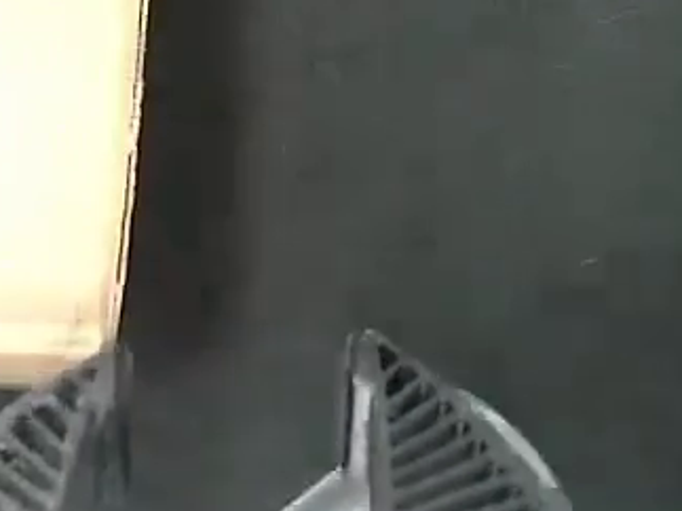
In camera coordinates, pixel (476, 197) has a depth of 25.6 cm.
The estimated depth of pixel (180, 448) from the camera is 22.5 cm.
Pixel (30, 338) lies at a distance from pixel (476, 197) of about 12.1 cm.
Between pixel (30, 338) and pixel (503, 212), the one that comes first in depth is pixel (30, 338).
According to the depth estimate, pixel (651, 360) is 25.3 cm from the camera.
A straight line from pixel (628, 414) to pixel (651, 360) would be 1.6 cm long.
